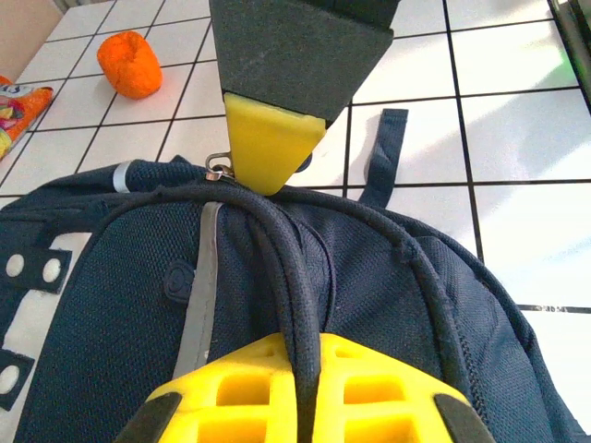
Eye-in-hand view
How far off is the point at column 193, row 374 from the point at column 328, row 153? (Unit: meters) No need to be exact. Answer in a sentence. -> The straight-line distance between the point at column 328, row 153 and the point at column 193, row 374 is 0.29 meters.
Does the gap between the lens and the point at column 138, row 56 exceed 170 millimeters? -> Yes.
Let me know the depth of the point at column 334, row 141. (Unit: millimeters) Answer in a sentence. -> Relative to the camera, the point at column 334, row 141 sits at a depth of 344 millimeters.
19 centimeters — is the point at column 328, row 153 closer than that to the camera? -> No.
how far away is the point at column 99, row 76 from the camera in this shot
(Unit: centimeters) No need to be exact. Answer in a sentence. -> Looking through the camera, the point at column 99, row 76 is about 49 centimeters away.
